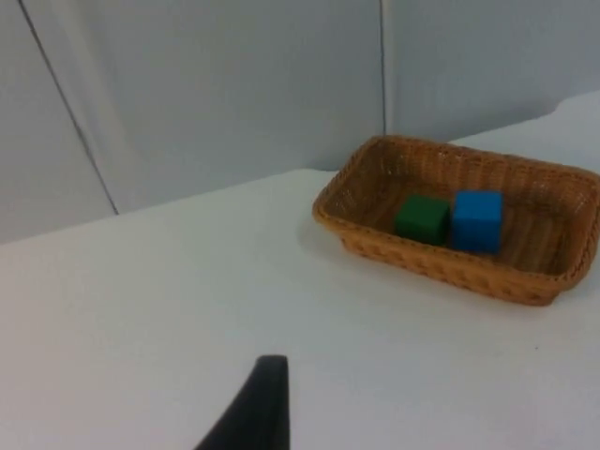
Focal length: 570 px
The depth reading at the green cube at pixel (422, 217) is 63 centimeters.
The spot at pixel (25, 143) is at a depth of 69 centimeters.
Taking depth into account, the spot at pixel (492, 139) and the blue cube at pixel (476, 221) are 26 centimeters apart.
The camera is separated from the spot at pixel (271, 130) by 77 centimeters.
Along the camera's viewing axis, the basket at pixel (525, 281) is 54 centimeters out.
